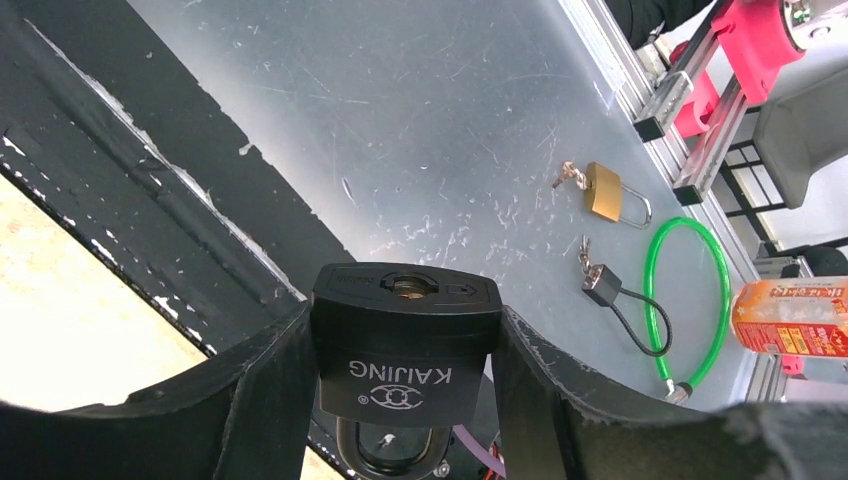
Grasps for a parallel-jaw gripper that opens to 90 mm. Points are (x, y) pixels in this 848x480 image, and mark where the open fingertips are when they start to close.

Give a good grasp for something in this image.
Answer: [[585, 153], [601, 232]]

